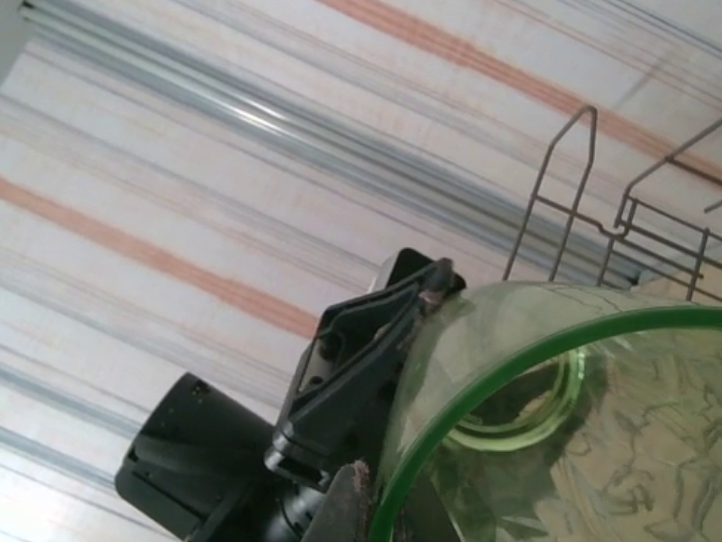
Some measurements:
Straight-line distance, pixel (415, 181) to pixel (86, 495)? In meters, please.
0.616
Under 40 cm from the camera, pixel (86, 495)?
no
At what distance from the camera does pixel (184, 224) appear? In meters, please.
0.830
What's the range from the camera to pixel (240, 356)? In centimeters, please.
80.5
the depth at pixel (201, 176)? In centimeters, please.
84.3
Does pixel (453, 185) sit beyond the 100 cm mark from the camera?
no
